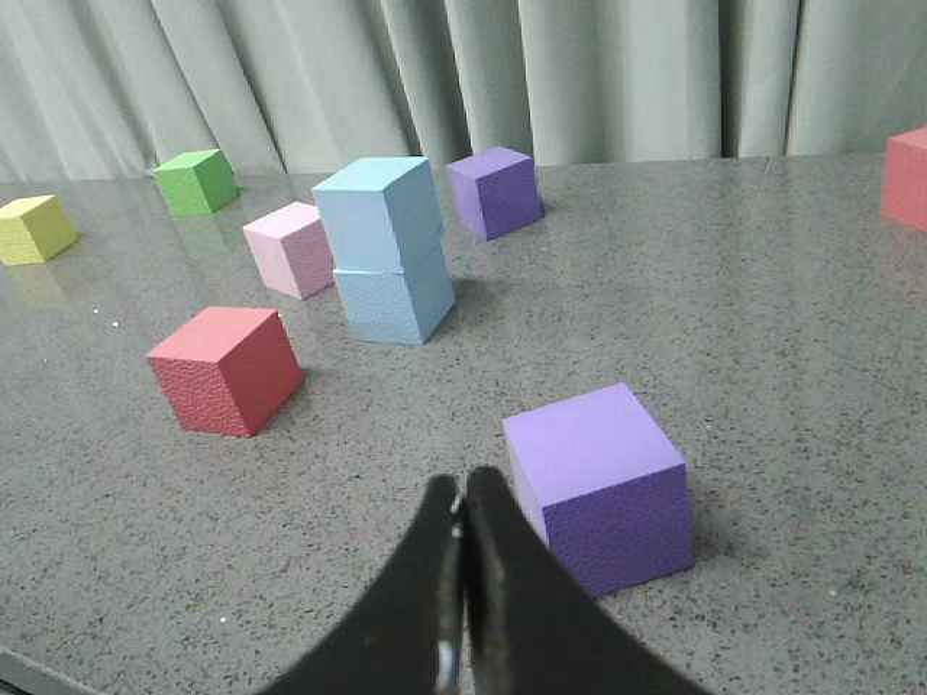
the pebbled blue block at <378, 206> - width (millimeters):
82
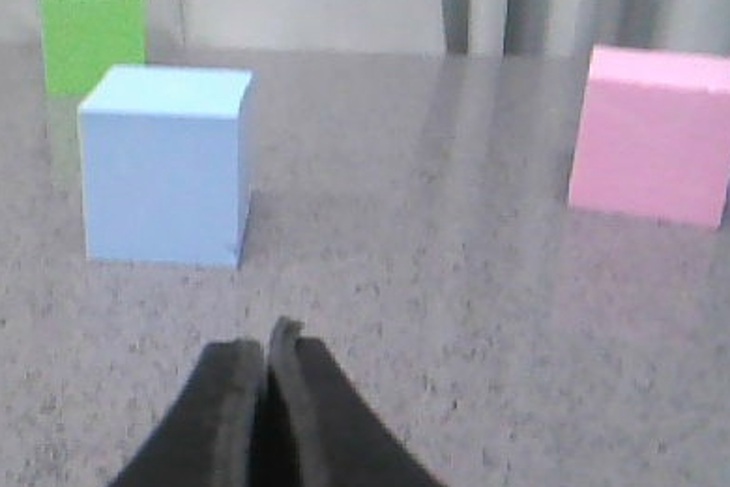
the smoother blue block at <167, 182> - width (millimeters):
62
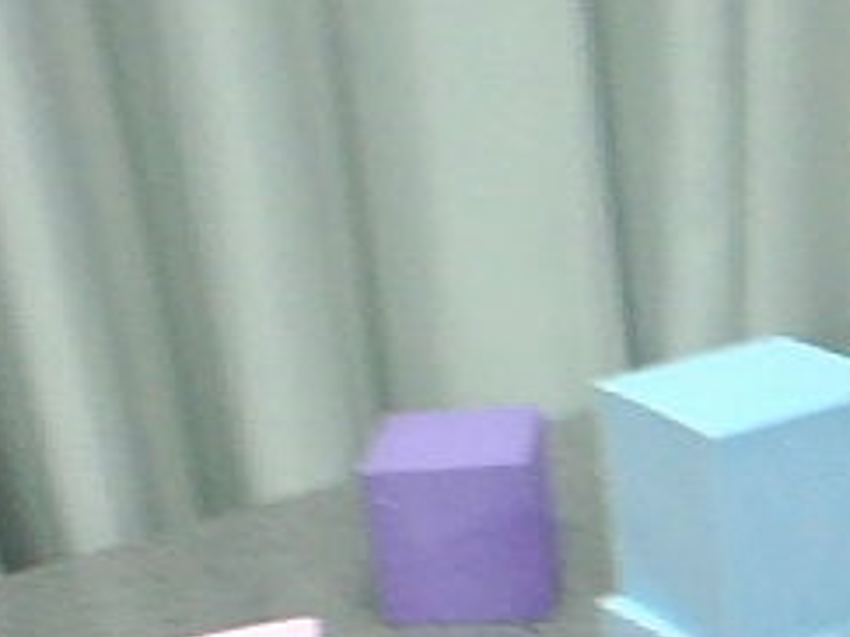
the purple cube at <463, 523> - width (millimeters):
63
